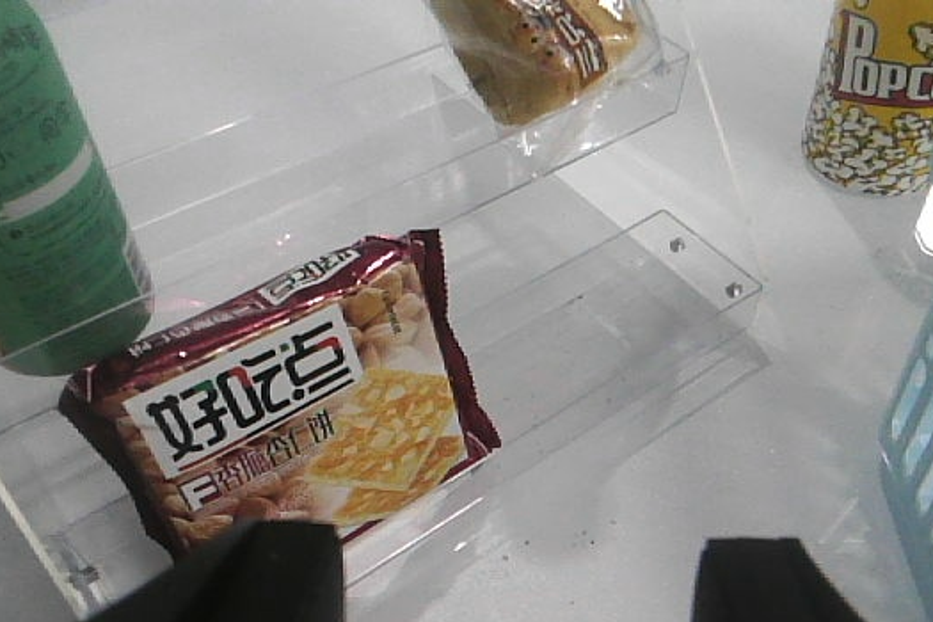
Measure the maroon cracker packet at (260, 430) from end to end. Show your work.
Physical span ≈ 13.5 cm
Endpoints: (129, 492), (455, 341)
Span in pixels = √((455 - 129)² + (492 - 341)²) = 359 px
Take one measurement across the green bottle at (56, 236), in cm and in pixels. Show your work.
Physical span ≈ 10.5 cm
Endpoints: (56, 59), (56, 374)
Span in pixels = 374 - 59 = 315 px
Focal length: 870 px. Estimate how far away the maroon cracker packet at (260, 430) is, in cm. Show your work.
Depth = focal length × physical span / span in pixels = 870 × 13.5 / 359 = 32.7 cm
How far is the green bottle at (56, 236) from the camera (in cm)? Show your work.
Depth = focal length × physical span / span in pixels = 870 × 10.5 / 315 = 29.0 cm
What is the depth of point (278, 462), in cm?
32.9
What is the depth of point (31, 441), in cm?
42.2
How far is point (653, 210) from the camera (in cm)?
54.7
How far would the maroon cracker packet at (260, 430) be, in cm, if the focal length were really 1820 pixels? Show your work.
Depth = focal length × physical span / span in pixels = 1820 × 13.5 / 359 = 68.4 cm
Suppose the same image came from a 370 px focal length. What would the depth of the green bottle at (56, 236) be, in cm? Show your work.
Depth = focal length × physical span / span in pixels = 370 × 10.5 / 315 = 12.3 cm
